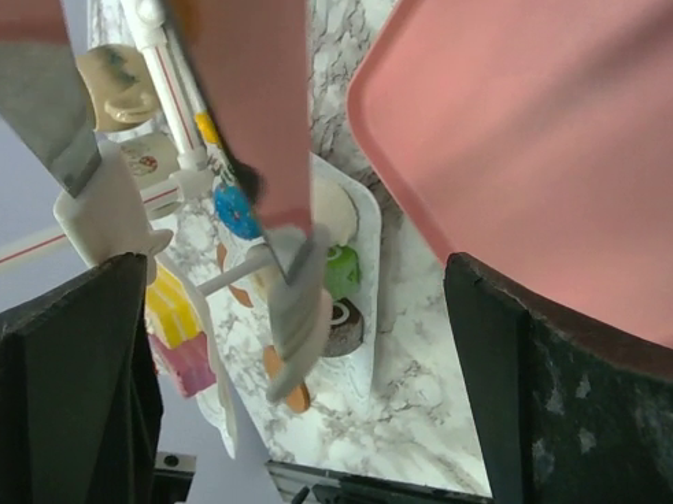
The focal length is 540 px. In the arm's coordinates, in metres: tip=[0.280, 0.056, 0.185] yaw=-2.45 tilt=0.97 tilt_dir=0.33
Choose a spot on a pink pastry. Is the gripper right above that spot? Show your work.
Pink pastry: at (185, 363)
Spot straight below the gripper: (608, 105)
Error right in the image ≈ -0.161 m
Error up in the image ≈ -0.209 m
Image right, in the arm's axes = (cos(yaw), sin(yaw)) = (cos(-2.45), sin(-2.45)) = (-0.770, -0.638)
Image up, in the arm's axes = (-sin(yaw), cos(yaw)) = (0.638, -0.770)
Move = error right × image right + error up × image up = -0.161 × (-0.770, -0.638) + (-0.209) × (0.638, -0.770) = (-0.009, 0.264) m
Goal = tip + move = (0.280, 0.056) + (-0.009, 0.264) = (0.271, 0.320) m
Length of the move = √((-0.009)² + 0.264²) = 0.264 m
Lined up (within 0.02 m)? 0.264 ≥ 0.02, so no
